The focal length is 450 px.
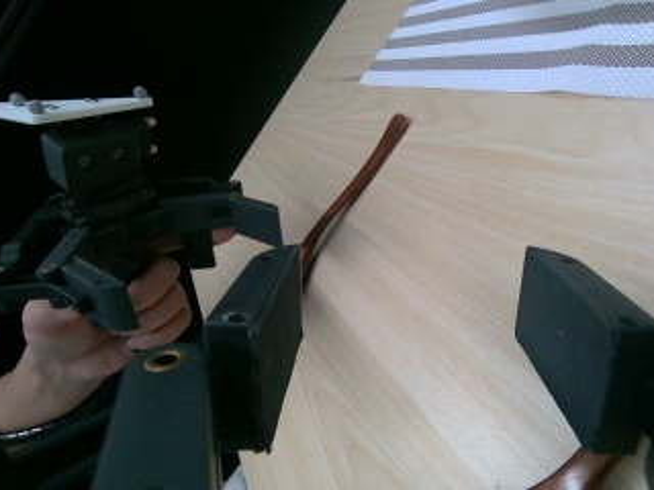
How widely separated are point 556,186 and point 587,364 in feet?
0.407

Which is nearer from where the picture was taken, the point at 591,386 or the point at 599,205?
the point at 591,386

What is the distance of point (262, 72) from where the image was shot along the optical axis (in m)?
1.081

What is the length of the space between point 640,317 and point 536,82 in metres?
0.183

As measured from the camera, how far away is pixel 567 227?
0.164 metres

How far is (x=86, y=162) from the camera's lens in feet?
0.844

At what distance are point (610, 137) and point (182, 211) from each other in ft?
0.745

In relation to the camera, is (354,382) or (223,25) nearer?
(354,382)

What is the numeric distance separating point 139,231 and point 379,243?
0.141 metres

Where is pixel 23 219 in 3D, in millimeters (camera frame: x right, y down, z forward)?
(-664, -56, 1037)

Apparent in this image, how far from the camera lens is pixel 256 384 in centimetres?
7.2

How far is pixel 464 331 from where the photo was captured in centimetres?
18.0

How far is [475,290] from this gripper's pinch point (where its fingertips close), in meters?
0.087

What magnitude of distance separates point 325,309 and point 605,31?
203mm

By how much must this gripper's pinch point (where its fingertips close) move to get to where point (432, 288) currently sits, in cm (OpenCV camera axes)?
(3.1, 1.4, 9.5)

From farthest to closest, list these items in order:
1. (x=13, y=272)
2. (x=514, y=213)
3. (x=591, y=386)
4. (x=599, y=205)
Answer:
(x=13, y=272)
(x=514, y=213)
(x=599, y=205)
(x=591, y=386)

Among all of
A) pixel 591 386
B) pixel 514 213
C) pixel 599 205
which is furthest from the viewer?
pixel 514 213

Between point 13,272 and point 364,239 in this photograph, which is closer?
point 13,272

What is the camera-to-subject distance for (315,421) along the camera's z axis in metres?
0.228

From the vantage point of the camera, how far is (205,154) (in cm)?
110.4

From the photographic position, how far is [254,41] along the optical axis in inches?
41.38

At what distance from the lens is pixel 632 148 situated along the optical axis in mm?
156

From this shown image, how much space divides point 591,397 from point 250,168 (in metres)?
0.499

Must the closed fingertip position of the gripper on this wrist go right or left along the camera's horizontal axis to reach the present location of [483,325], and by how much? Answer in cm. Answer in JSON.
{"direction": "right", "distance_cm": 4.4}

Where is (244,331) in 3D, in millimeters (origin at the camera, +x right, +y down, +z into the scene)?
(-12, 13, 70)

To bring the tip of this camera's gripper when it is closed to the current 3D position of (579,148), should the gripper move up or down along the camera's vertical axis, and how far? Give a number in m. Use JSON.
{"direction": "up", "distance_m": 0.047}

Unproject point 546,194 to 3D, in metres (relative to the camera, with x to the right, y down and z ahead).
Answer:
(0.092, -0.021, 0.178)
